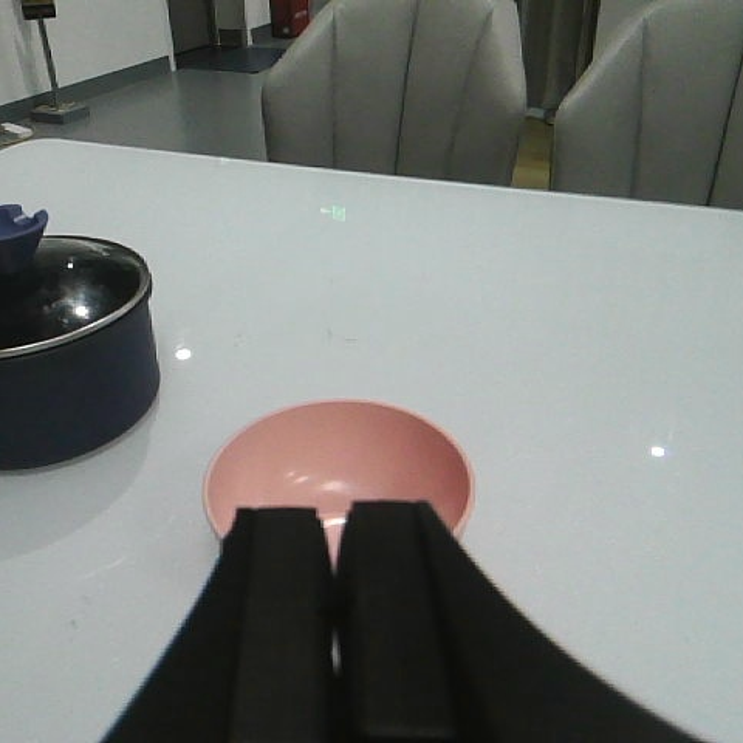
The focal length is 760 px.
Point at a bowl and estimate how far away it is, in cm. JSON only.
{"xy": [325, 455], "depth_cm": 43.9}
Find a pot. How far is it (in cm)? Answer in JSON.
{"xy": [19, 341], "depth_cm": 44.3}
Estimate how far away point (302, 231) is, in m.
0.81
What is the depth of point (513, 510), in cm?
43.7
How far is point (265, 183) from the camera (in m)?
0.95
